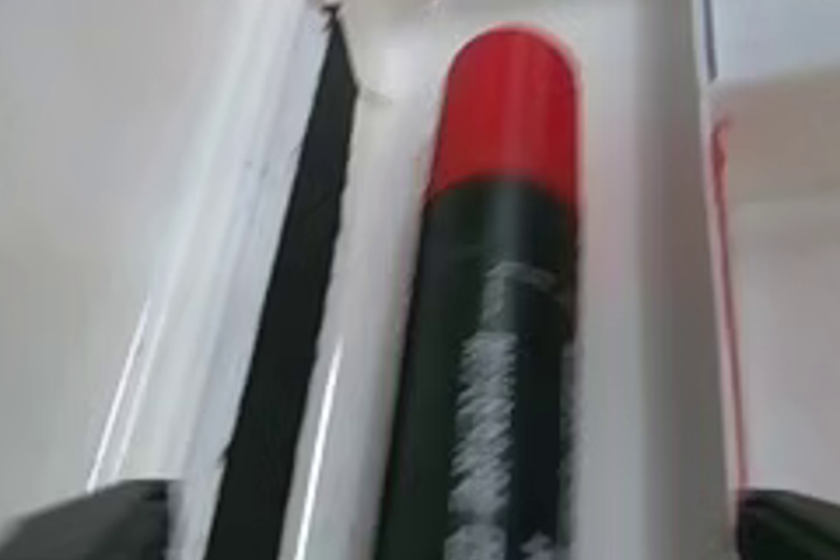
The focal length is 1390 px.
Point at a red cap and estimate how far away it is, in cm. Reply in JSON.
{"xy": [509, 99], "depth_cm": 16.6}
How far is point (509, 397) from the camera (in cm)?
13.3
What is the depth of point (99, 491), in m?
0.123
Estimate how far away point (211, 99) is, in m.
0.165
